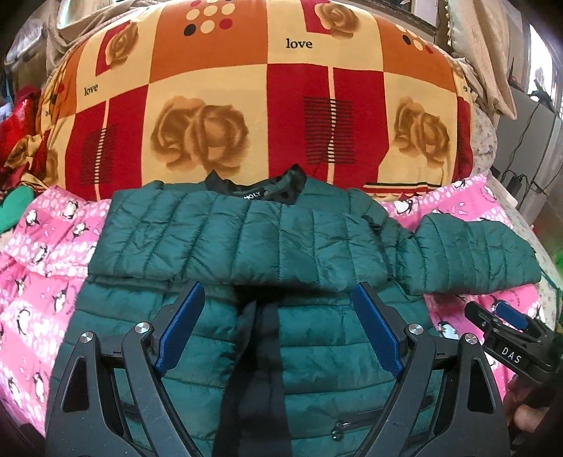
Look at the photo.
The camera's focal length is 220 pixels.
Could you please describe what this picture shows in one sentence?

A dark green quilted puffer jacket is laid out on a pink penguin-print cloth, with black and blue gripper jaws in front of it and an orange, red and cream rose-patterned fabric behind it.

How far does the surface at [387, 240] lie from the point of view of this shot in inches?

12.0 in

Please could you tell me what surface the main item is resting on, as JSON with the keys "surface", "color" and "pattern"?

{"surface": "cloth", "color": "pink", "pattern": "penguins"}

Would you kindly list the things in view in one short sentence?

In view are a dark green puffer jacket, a pink penguin-print cloth, a rose-patterned fabric, black and blue grippers, and part of a hand.

